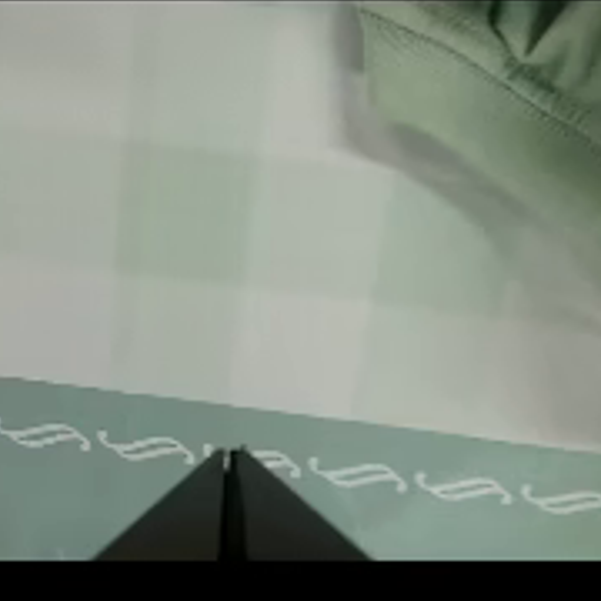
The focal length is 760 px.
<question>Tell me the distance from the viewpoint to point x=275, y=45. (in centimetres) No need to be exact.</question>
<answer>23 cm.</answer>
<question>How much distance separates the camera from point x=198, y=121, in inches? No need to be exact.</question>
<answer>9 in.</answer>
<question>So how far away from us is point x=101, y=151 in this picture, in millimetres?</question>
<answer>241 mm.</answer>
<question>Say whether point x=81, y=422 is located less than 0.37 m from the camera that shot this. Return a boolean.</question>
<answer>True</answer>
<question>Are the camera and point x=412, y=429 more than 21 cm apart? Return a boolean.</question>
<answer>True</answer>
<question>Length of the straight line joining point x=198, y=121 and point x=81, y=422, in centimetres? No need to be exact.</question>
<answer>11 cm.</answer>
